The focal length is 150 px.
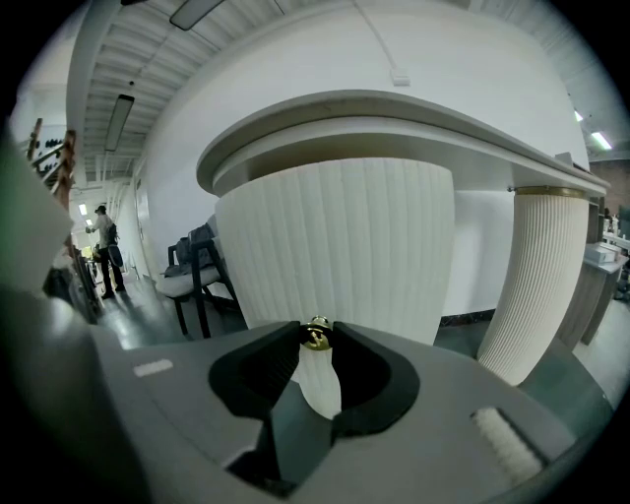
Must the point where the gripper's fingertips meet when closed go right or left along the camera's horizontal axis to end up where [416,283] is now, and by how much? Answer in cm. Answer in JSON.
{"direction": "right", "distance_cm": 8.4}

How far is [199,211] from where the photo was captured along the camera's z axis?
98.4 centimetres

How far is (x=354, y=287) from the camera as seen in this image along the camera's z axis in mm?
102

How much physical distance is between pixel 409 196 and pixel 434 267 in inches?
2.41

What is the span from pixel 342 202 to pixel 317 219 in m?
0.019

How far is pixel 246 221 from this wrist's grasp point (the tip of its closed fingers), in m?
0.090

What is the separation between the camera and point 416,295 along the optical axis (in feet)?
0.338

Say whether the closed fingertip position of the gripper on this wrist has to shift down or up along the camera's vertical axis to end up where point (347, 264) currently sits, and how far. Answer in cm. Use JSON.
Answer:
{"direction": "up", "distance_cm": 4.3}

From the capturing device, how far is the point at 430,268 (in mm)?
100

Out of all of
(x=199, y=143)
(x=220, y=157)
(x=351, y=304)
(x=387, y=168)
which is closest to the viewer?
(x=387, y=168)

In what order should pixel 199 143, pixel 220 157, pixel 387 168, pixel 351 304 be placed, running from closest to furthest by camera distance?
pixel 387 168 < pixel 351 304 < pixel 220 157 < pixel 199 143

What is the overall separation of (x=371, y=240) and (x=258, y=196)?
87 mm

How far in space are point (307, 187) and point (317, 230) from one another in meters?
0.029

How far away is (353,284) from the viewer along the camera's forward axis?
10.2 cm

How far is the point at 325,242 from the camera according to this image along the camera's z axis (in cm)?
9.9

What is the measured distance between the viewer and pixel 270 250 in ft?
0.355

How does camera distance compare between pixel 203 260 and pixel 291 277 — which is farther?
pixel 203 260

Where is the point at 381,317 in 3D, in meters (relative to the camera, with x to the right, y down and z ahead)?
(0.050, 0.053, 0.104)

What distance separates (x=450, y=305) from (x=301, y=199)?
0.935m

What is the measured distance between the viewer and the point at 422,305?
10.5cm

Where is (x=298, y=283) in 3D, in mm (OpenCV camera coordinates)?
(-14, 26, 108)

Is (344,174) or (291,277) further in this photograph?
(291,277)

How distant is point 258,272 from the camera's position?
0.379 ft

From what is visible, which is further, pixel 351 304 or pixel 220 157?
pixel 220 157

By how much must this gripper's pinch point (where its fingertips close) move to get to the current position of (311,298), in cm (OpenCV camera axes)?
(0.3, -1.6, 0.1)

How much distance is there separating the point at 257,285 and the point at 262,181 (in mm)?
84

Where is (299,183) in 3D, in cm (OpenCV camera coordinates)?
(-1.2, -4.3, 9.2)
